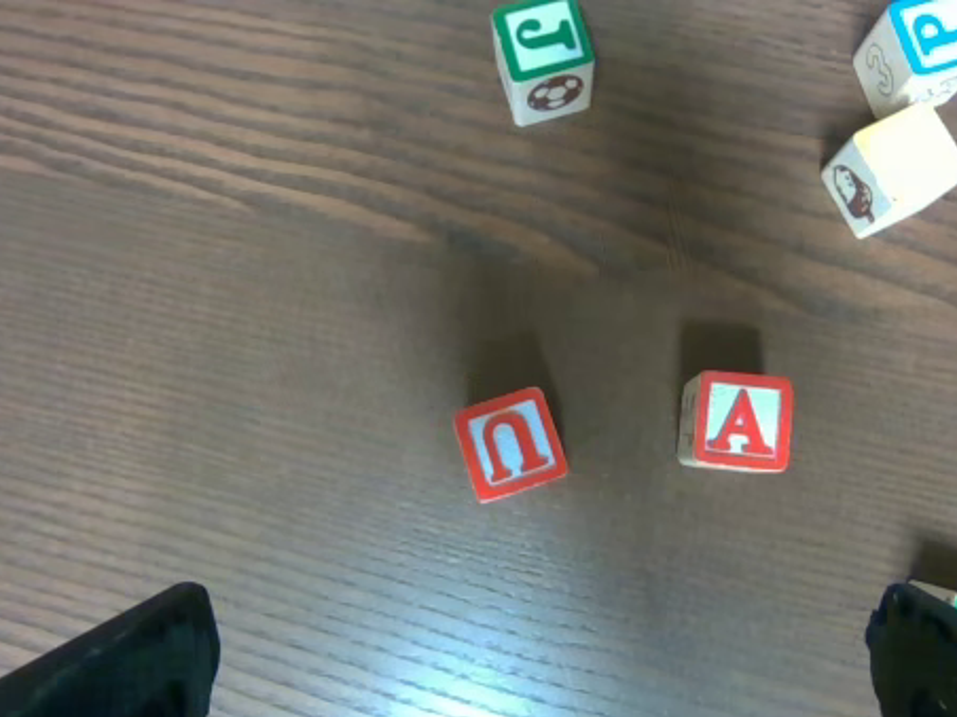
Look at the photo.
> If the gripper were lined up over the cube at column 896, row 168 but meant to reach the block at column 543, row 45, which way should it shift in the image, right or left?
left
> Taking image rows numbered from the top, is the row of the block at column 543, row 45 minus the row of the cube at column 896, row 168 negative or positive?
negative
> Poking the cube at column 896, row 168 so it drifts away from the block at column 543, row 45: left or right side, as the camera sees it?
left
